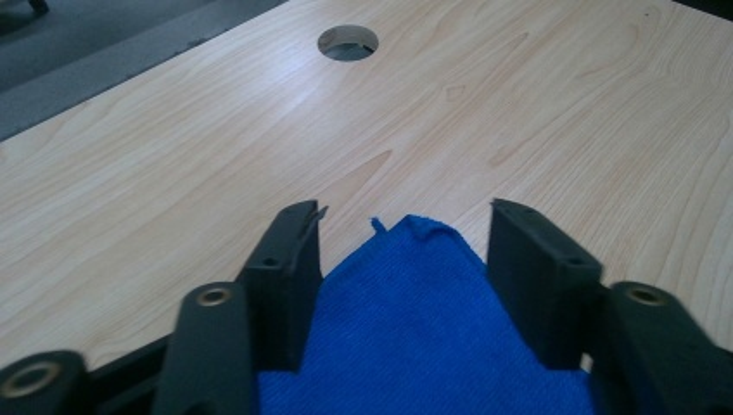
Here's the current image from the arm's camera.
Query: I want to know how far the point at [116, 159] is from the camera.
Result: It's about 23.5 centimetres away.
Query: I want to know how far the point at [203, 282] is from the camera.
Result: It's about 19.1 centimetres away.
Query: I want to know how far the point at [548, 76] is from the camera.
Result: It's about 28.0 centimetres away.
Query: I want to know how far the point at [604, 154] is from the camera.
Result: It's about 23.8 centimetres away.
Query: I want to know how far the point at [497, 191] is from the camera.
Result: It's about 22.3 centimetres away.
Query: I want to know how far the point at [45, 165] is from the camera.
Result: It's about 23.3 centimetres away.
